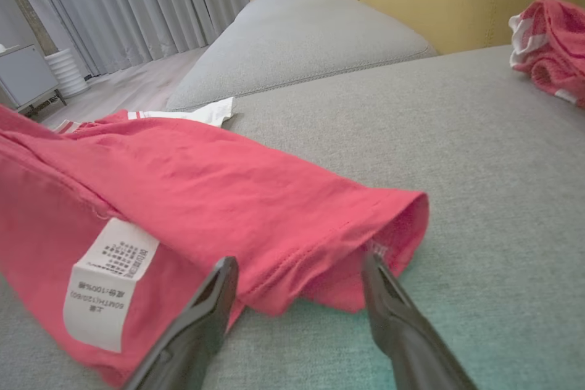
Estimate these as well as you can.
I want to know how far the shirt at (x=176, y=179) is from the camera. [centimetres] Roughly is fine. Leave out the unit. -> 19
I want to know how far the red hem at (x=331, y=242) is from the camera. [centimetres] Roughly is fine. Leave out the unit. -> 13
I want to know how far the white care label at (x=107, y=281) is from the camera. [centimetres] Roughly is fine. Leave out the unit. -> 13
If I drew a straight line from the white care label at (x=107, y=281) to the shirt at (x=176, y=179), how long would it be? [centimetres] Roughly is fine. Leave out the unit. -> 8
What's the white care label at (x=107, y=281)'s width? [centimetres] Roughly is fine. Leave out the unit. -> 3
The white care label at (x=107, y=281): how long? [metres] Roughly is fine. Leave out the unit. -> 0.06
